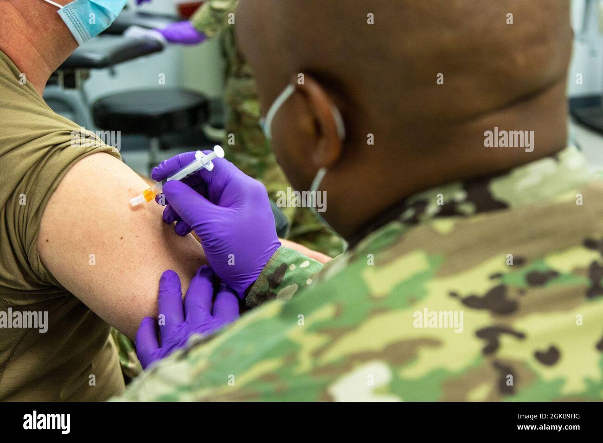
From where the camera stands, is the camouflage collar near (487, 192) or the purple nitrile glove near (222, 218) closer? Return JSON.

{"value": "camouflage collar"}

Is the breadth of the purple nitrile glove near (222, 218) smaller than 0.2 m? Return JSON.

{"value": true}

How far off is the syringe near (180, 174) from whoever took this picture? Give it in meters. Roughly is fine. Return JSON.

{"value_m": 0.91}

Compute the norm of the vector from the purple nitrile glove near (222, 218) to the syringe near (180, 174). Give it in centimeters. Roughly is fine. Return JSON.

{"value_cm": 6}

